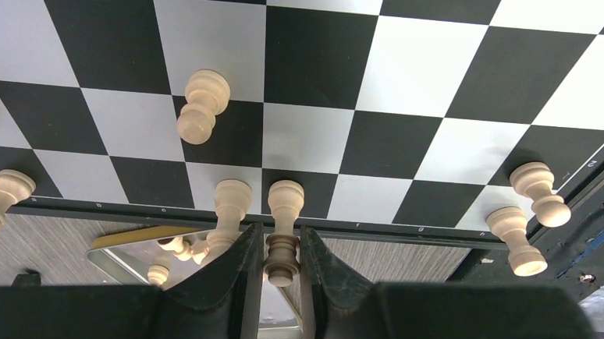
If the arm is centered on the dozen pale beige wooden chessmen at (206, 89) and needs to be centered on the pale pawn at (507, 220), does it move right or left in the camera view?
right
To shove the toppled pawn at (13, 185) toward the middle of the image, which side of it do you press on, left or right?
left
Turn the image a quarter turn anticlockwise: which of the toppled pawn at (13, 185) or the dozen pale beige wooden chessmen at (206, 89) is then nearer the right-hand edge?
the toppled pawn
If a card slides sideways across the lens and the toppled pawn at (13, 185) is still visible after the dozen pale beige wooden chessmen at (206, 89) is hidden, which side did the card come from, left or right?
right
